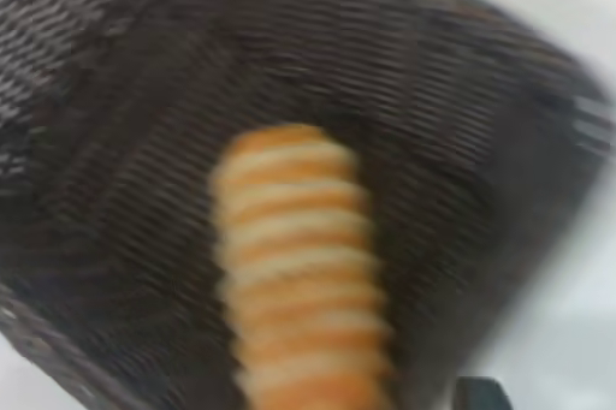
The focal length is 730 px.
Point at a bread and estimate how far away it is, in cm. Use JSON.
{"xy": [298, 351], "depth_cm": 28.2}
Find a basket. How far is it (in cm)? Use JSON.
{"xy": [101, 97], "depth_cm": 39.8}
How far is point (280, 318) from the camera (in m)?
0.293
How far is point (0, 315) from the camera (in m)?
0.277
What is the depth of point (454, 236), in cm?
35.1
